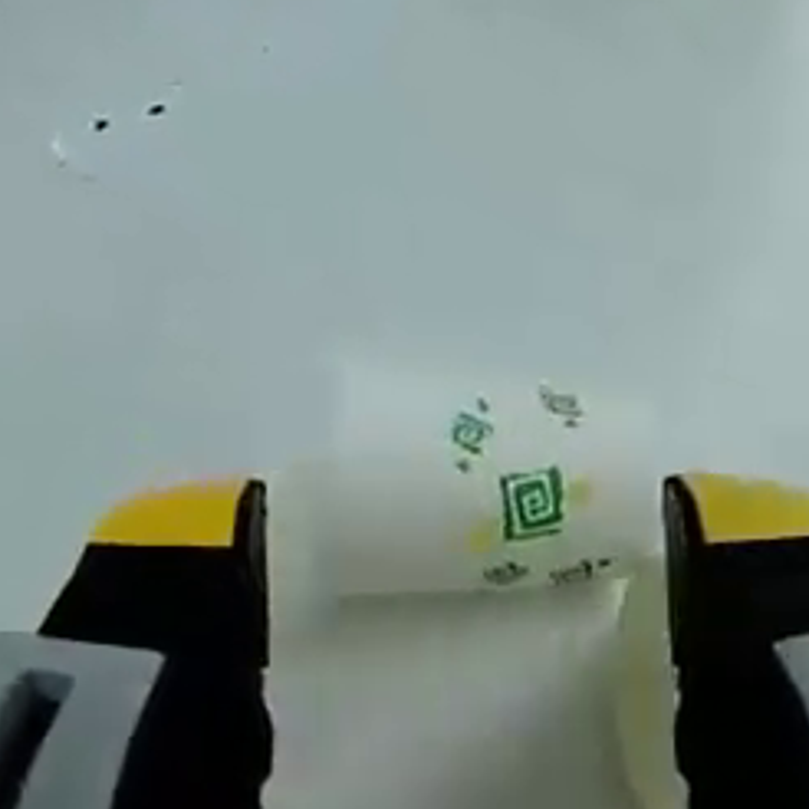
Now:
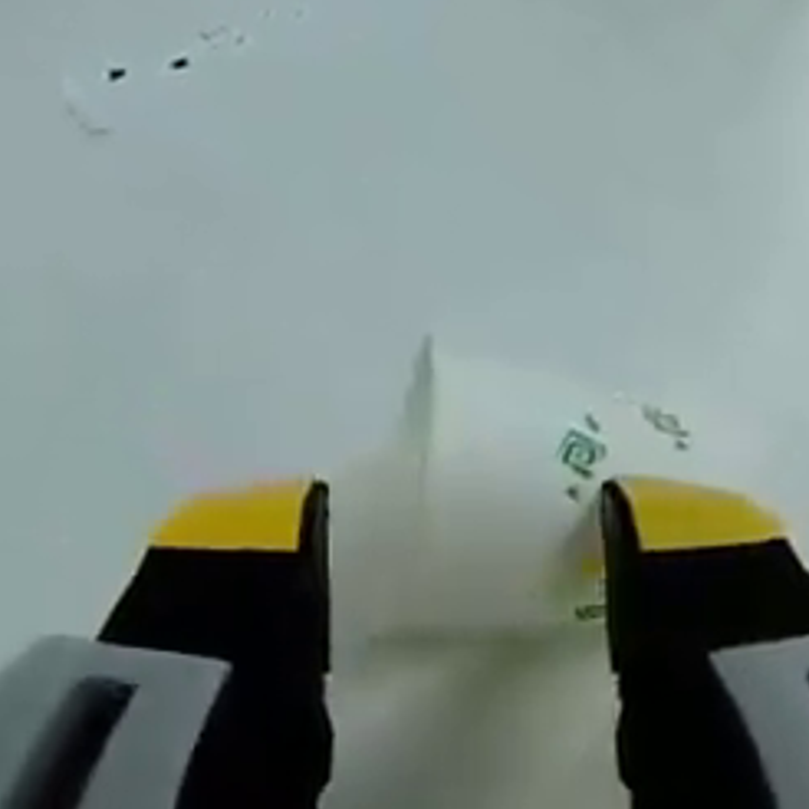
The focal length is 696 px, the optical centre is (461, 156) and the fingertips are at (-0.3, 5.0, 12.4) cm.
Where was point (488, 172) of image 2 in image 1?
[448, 186]
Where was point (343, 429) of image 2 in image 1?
[308, 442]
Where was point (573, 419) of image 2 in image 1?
[466, 403]
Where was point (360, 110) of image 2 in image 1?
[325, 137]
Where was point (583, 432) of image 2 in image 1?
[473, 414]
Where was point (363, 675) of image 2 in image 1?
[327, 642]
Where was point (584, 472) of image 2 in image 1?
[473, 449]
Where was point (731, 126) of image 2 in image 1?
[689, 114]
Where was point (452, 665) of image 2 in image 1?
[402, 628]
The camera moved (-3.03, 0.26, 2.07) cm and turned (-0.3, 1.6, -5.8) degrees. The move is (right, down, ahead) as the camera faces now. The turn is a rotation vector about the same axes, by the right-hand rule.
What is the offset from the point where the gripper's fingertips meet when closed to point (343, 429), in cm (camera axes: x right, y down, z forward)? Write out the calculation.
Match in image 1: (308, 442)
Lens distortion: too large to triangulate
Estimated depth ≈ 19.3 cm
Right of the camera ≈ -3.5 cm
Down from the camera ≈ 8.1 cm
From the fingertips = (right, down, depth) − fingertips = (-3.5, 8.1, 19.3) − (-0.3, 5.0, 12.4) = (-3.2, 3.1, 6.9) cm
Between the fingers? no
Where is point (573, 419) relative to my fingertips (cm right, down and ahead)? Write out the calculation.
Match in image 1: (466, 403)
Lens distortion: noticeable, but triangulation still works here
Without the rotation = (466, 403) rotated by (0.3, -1.6, 5.8) degrees = (422, 397)
Parallax in x = 422 − 573 = -151 px
Pixels from centre = 422 − 461 = -39 px
Depth = (focal length × move right − pixels from centre × move ahead) ÷ parallax = (696 × (-3.03) − (-39) × 2.07) ÷ (-151) = (-2108.88 − (-80.73)) ÷ (-151) = -2028.15 ÷ (-151) = 13.4 cm
Right of the camera ≈ 2.3 cm
Down from the camera ≈ 5.4 cm
From the fingertips = (right, down, depth) − fingertips = (2.3, 5.4, 13.4) − (-0.3, 5.0, 12.4) = (2.6, 0.4, 1.0) cm
Between the fingers? maybe
